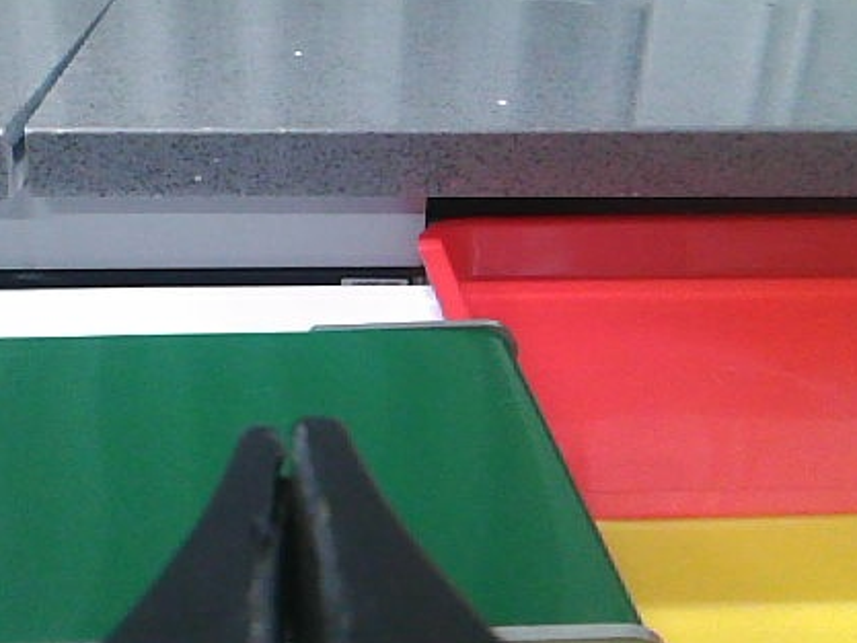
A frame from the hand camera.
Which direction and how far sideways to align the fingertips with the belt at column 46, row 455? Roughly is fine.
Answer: 3 inches left
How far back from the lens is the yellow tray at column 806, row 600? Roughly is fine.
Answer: 14 inches
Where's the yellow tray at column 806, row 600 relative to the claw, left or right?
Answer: Right
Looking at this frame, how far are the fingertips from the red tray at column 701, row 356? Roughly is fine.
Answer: 17 inches
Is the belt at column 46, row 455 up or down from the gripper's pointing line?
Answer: Down
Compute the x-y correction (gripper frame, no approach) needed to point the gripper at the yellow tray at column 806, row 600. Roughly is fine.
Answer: 7 inches right, then 7 inches down
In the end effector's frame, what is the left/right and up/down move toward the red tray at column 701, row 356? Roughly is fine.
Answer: 8 inches right, then 6 inches down
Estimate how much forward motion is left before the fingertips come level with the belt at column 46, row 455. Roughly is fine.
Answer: 7 inches
